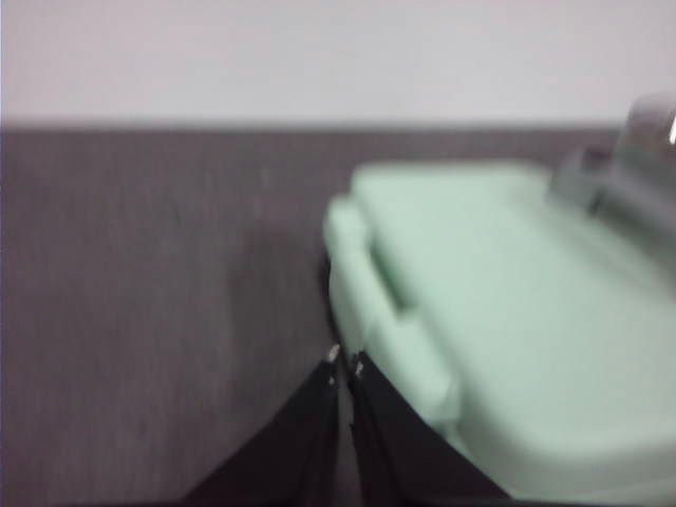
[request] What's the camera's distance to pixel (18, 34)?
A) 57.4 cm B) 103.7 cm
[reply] A
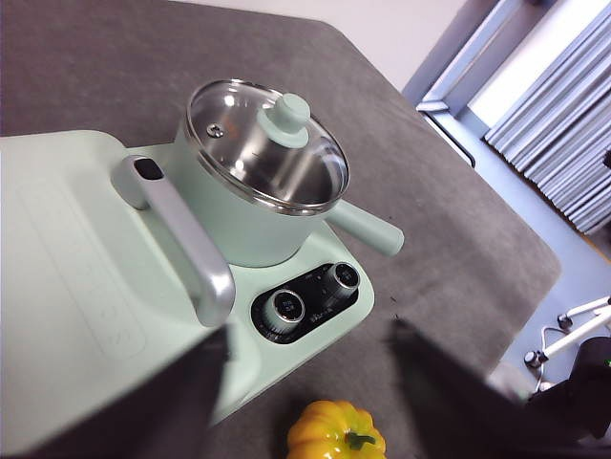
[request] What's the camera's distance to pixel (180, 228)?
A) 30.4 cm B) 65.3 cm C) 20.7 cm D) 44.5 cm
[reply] A
